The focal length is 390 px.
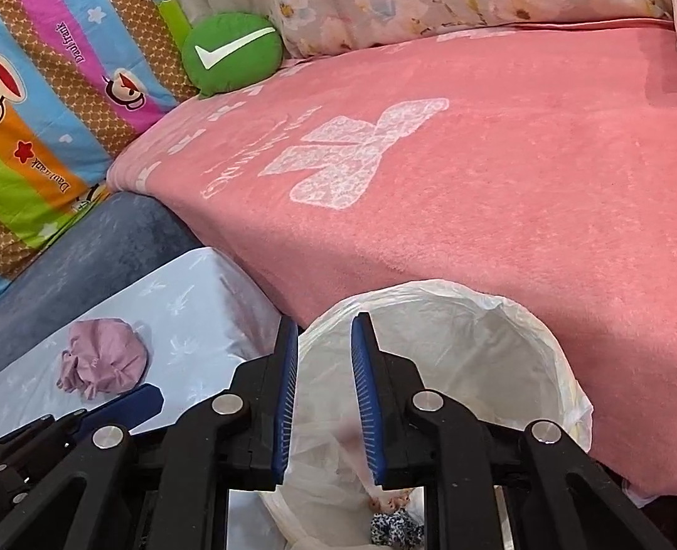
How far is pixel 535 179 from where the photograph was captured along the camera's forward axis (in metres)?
0.340

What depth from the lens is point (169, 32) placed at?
1.041 meters

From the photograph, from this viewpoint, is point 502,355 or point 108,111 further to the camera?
point 108,111

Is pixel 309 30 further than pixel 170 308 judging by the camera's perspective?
Yes

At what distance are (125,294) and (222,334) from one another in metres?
0.258

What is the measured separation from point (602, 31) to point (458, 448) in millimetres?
805

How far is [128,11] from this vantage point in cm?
89.3

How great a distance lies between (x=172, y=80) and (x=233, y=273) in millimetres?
962

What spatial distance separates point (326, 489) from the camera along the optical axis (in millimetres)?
308

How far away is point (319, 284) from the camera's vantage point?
47.7 centimetres

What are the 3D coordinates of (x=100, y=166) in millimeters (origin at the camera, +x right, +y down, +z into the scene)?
(-751, -328, 1023)

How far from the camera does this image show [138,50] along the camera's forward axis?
979 millimetres

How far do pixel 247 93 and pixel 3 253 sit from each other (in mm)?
881

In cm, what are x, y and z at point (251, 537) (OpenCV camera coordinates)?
(-6.1, 19.7, 23.6)

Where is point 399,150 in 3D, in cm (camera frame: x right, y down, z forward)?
(7.9, -15.7, 47.2)

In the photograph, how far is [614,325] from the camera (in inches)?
8.85

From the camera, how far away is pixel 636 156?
29.5cm

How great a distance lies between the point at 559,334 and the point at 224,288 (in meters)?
0.389

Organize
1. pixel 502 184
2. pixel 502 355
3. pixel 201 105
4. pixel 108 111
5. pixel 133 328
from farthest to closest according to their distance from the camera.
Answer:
1. pixel 201 105
2. pixel 108 111
3. pixel 133 328
4. pixel 502 184
5. pixel 502 355

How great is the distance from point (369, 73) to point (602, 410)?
744 millimetres

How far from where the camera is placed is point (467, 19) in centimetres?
72.4

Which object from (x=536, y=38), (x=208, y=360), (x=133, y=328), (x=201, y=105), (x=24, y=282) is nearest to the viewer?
(x=208, y=360)

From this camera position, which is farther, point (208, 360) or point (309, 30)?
point (309, 30)
